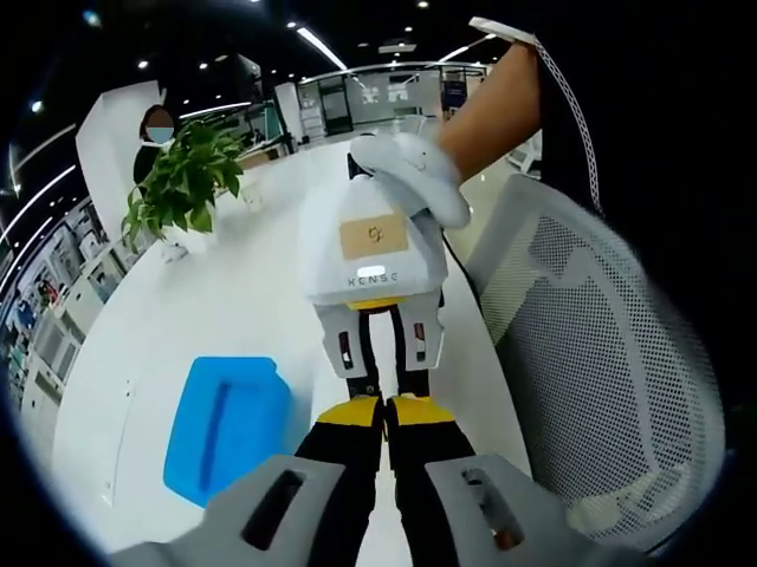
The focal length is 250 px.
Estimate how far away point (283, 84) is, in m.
4.23
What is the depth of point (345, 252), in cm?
10.3
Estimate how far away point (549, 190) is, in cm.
21.8
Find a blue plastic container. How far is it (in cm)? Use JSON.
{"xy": [232, 414], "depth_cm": 22.3}
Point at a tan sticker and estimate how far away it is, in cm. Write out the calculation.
Pixel: (380, 235)
Opposite edges: (340, 242), (405, 231)
Apparent size = sqrt((405 - 340)**2 + (242 - 231)**2) = 66 px
True size ~ 2.7 cm
Distance from the camera = focal length * true size / apparent size = 250 * 2.7 / 66 = 10.2 cm
